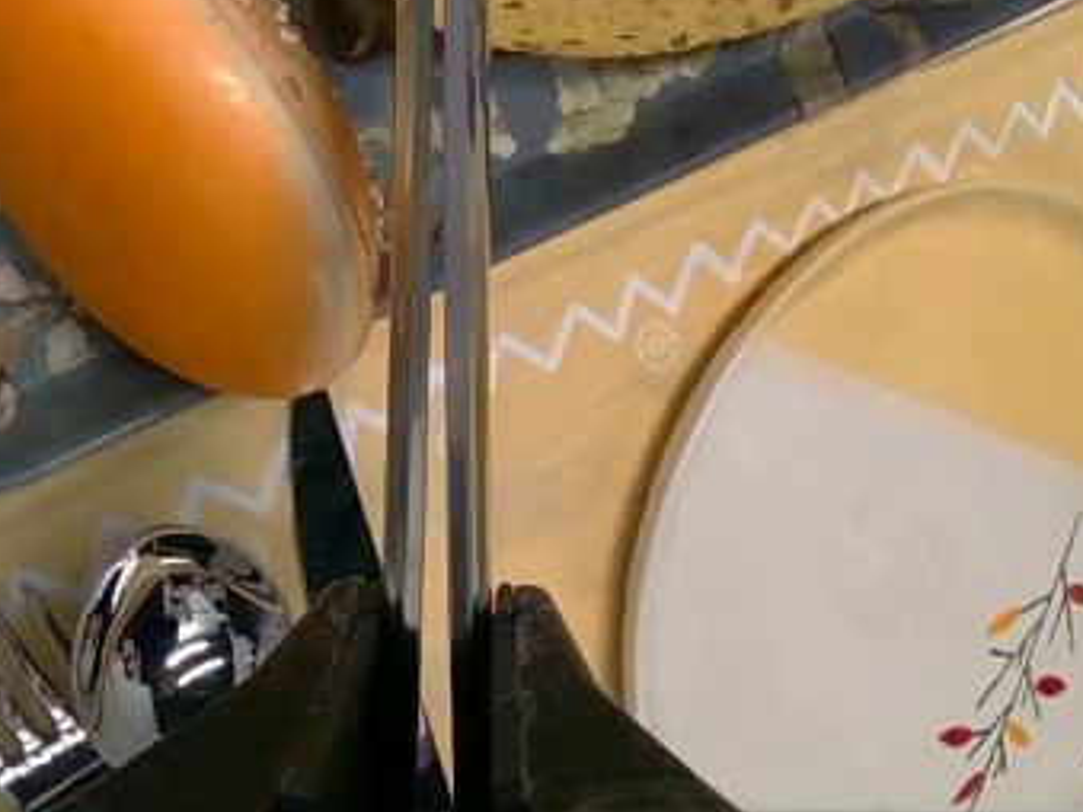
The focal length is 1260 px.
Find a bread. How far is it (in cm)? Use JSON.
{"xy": [151, 123], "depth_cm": 16.8}
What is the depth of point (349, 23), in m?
0.225
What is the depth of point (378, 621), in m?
0.130
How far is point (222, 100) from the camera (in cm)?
16.6
